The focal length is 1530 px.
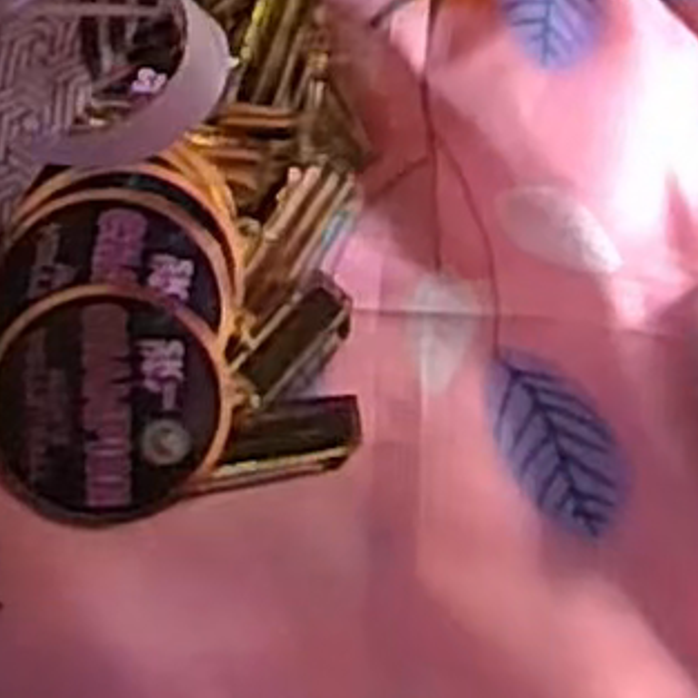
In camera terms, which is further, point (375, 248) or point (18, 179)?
point (375, 248)

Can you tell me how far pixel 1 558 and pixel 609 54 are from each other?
169 mm

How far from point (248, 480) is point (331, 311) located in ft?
0.132

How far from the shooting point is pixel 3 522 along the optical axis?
315 mm

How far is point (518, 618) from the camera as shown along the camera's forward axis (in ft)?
1.099

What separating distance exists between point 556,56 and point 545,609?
11.7 centimetres

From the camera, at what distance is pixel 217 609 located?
12.84 inches

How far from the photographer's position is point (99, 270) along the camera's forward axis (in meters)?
0.311

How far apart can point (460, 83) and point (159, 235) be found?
0.237 ft

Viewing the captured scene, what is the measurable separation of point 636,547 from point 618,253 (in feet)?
0.207

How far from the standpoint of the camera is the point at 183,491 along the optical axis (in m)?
0.327

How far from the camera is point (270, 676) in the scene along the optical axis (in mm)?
328

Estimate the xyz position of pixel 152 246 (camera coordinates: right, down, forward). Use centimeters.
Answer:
(-4.0, -2.1, 31.3)

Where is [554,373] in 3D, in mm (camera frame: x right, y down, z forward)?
(43, 5, 339)

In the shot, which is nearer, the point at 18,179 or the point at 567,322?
the point at 18,179

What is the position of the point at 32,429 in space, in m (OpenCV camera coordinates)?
(-0.065, 0.017, 0.315)

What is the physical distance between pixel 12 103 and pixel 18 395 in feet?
0.200

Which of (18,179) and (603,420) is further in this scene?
(603,420)

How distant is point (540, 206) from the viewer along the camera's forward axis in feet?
1.068

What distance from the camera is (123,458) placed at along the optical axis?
320 millimetres

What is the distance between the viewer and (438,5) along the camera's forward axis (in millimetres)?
333
